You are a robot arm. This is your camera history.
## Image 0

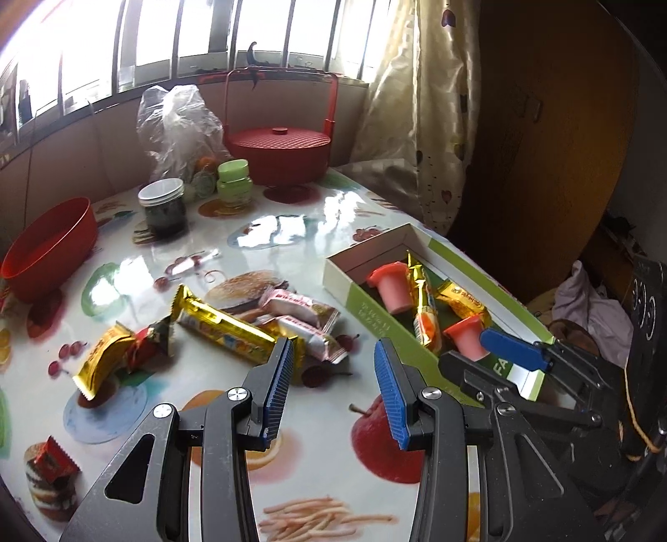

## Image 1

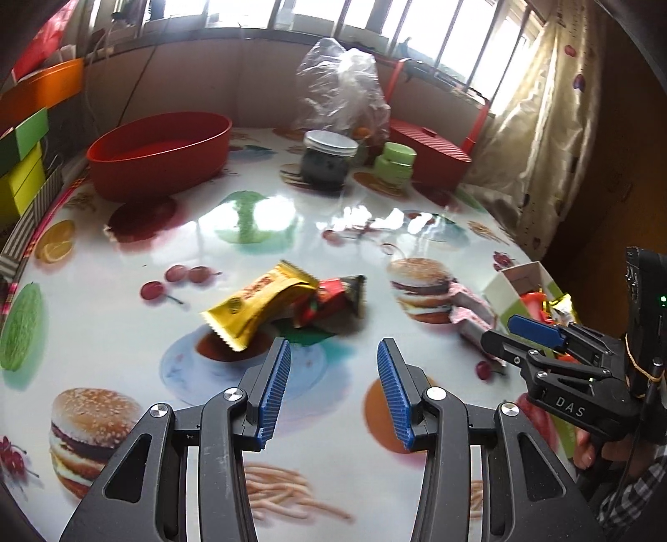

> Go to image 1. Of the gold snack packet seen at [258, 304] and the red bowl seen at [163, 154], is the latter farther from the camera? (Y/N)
Y.
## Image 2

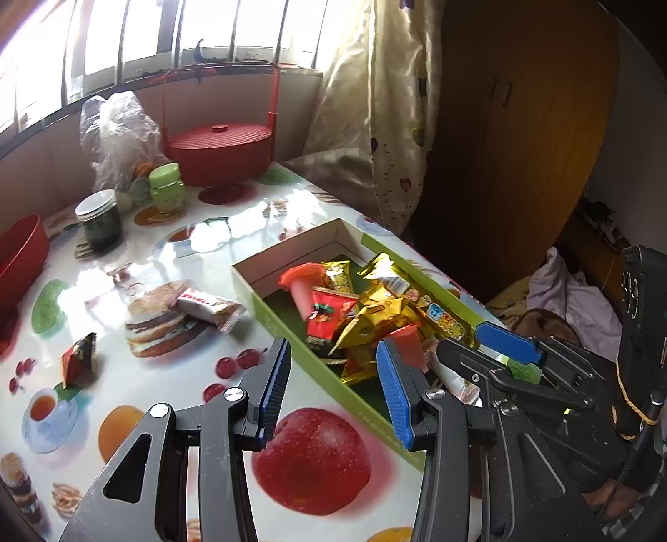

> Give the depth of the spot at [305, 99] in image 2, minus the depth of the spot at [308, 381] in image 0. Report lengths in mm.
434
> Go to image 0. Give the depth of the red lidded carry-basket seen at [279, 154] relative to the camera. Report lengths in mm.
404
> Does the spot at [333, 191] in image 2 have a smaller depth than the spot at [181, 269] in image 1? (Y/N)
N.
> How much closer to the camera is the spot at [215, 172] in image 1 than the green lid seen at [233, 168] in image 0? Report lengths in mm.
55
